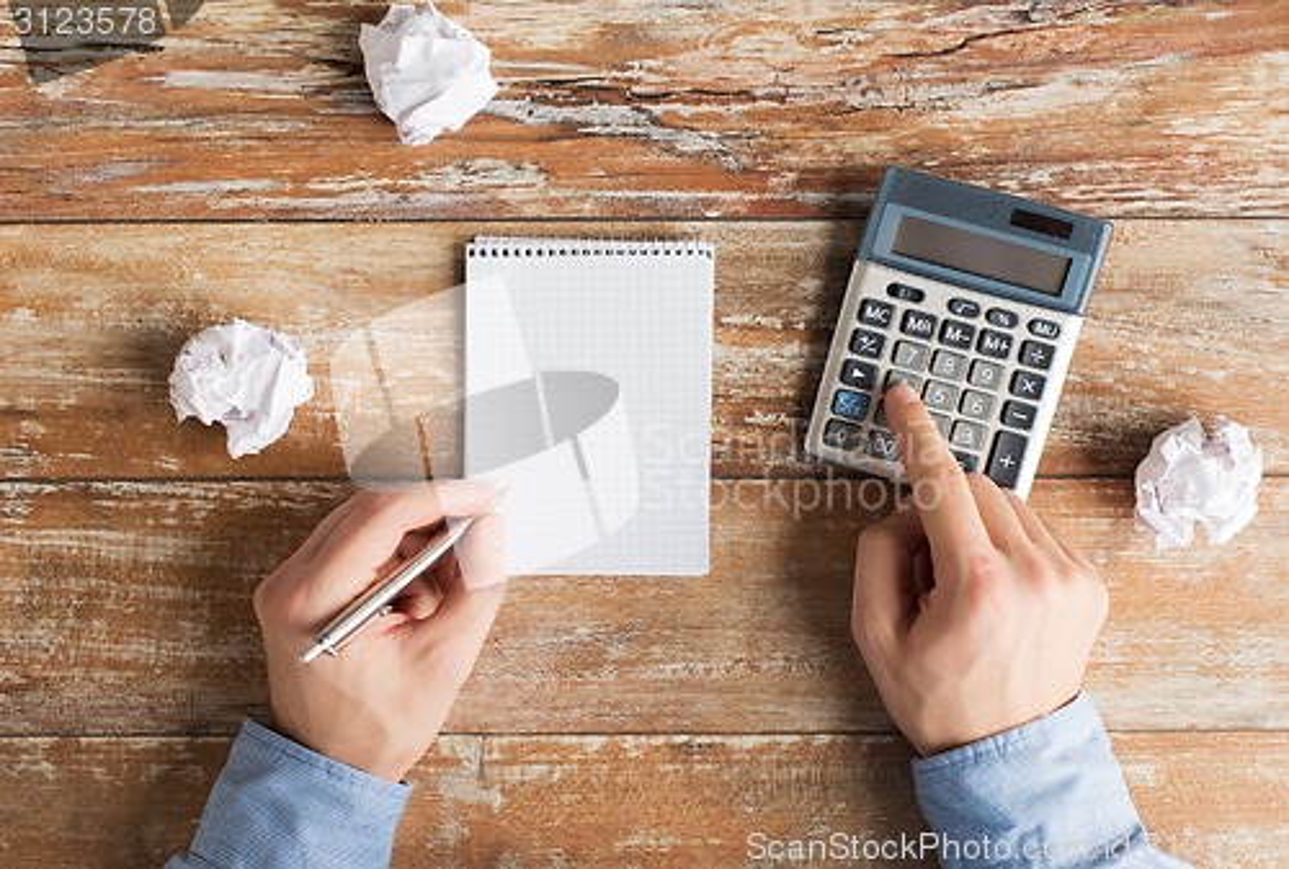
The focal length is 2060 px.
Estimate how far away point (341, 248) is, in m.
1.068
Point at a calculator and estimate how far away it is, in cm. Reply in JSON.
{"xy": [957, 326], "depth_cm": 104.1}
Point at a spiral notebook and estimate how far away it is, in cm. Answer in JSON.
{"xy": [594, 400], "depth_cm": 106.9}
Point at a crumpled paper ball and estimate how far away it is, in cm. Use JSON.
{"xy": [241, 382], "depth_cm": 104.1}
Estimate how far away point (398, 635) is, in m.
1.019
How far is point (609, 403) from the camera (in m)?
1.069
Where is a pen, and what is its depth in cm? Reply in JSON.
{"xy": [387, 589], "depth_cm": 99.5}
